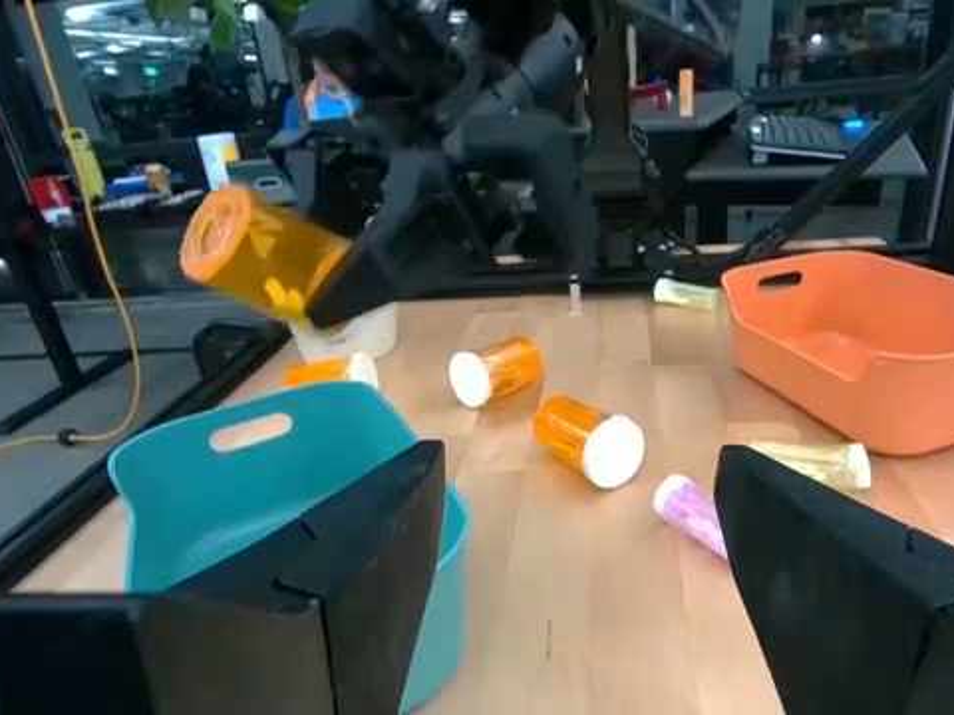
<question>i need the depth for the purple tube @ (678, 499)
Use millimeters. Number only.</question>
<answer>377</answer>
